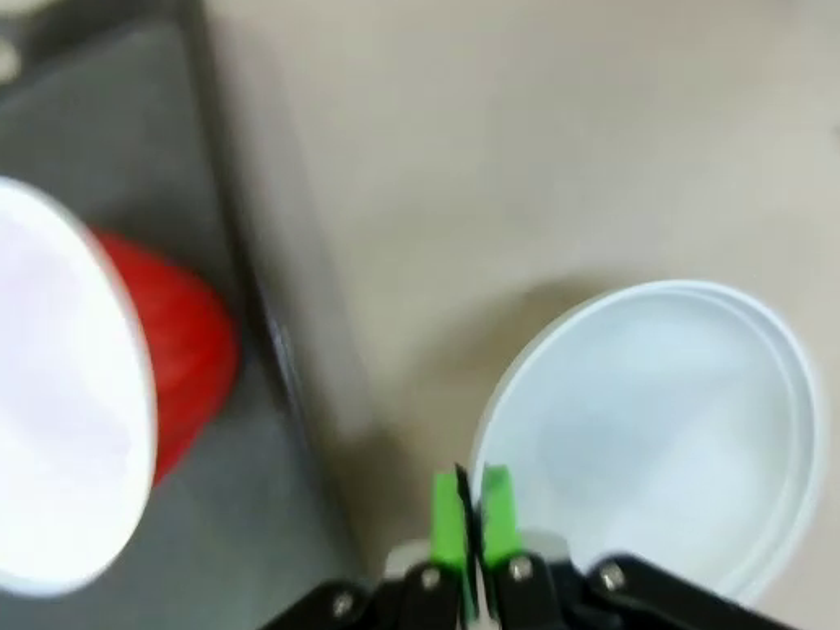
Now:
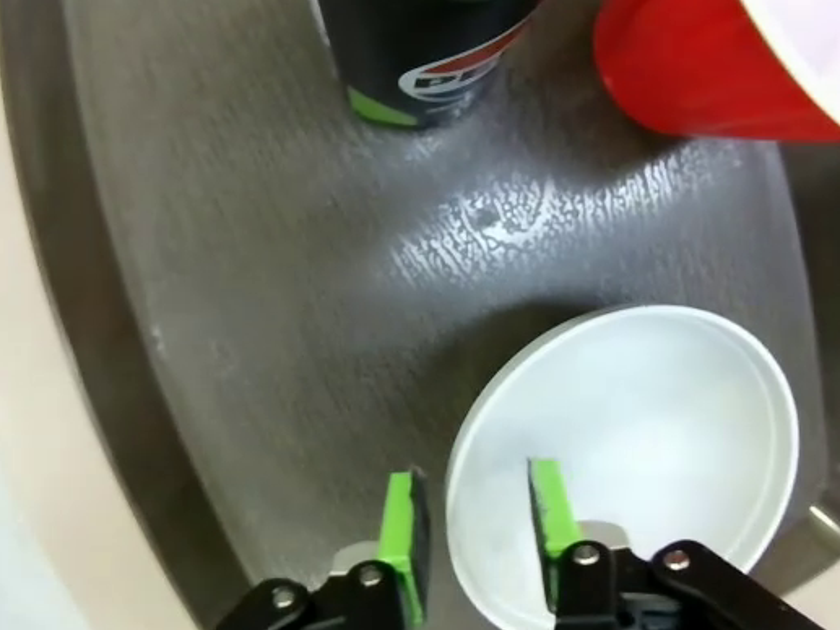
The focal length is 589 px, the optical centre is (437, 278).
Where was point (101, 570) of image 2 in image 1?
out of view
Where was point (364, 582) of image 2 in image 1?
on the gripper
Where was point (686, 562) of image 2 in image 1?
on the gripper
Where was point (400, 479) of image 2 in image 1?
on the gripper
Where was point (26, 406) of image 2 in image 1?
out of view
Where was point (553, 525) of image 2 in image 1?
on the gripper
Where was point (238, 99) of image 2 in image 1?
out of view
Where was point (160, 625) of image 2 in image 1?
out of view
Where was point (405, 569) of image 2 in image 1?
on the gripper
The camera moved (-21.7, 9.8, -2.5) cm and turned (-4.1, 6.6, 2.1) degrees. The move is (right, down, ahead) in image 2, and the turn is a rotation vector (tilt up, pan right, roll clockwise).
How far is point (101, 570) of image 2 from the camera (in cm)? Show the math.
In image 1: out of view, so can't triangulate
Depth by eye ≈ 18.2 cm
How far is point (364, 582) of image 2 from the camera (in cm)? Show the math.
In image 1: it moves with the camera, so can't triangulate
Depth by eye ≈ 9.3 cm
